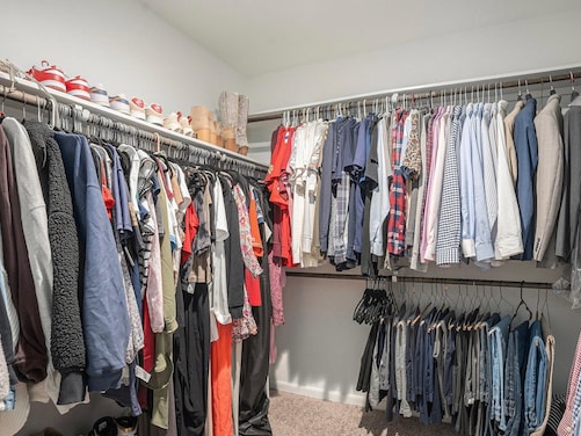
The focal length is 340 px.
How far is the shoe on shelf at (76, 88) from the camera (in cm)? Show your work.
Edge pixels: (65, 88), (90, 88)
Physical span ≈ 9.7 cm
Span in the image = 90 - 65 = 25 px
Depth = focal length · physical span / span in the image = 340 · 9.7 / 25 = 131.9 cm
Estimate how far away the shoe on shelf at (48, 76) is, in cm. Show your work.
Edge pixels: (26, 72), (66, 89)
Physical span ≈ 16.3 cm
Span in the image = √((66 - 26)² + (89 - 72)²) = 43 px
Depth = focal length · physical span / span in the image = 340 · 16.3 / 43 = 128.9 cm
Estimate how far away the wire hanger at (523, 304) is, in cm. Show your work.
Edge pixels: (522, 282), (514, 320)
Physical span ≈ 22.5 cm
Span in the image = √((522 - 514)² + (320 - 282)²) = 39 px
Depth = focal length · physical span / span in the image = 340 · 22.5 / 39 = 196.2 cm
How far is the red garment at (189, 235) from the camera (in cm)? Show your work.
Edge pixels: (191, 201), (186, 261)
Physical span ≈ 26.4 cm
Span in the image = √((191 - 186)² + (261 - 201)²) = 60 px
Depth = focal length · physical span / span in the image = 340 · 26.4 / 60 = 149.6 cm
